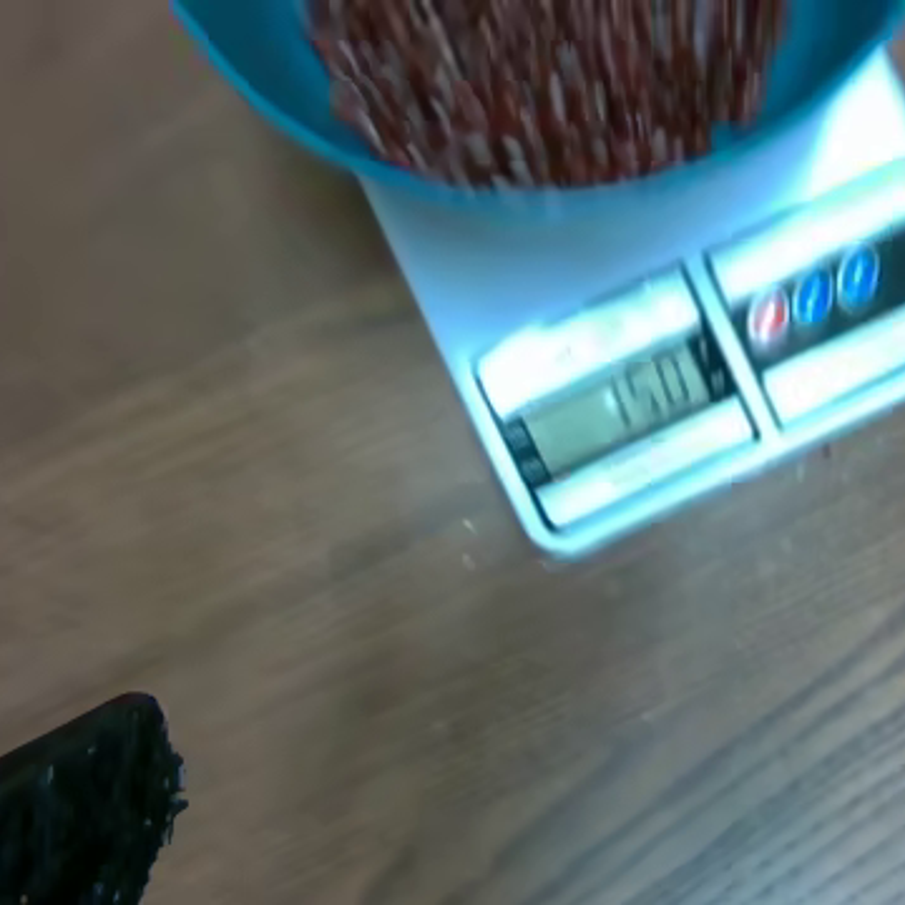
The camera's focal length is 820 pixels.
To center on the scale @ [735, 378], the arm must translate right.
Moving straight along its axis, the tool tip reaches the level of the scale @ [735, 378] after 15.3 centimeters.
